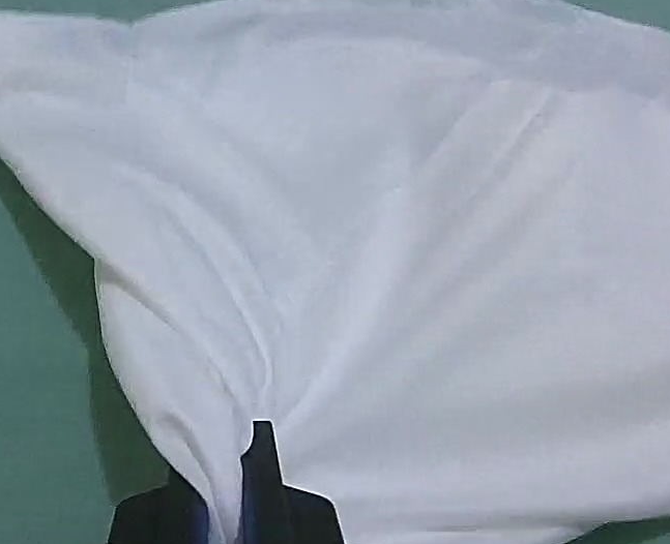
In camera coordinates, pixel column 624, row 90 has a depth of 24.8 cm.
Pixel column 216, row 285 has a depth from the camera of 14.8 cm.
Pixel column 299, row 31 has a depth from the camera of 21.5 cm.
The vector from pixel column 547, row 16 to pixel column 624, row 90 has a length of 5.6 cm.
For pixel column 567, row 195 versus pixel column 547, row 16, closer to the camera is pixel column 567, row 195.
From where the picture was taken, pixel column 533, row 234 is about 18.7 cm away.
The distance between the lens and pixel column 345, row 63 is 20.9 cm.
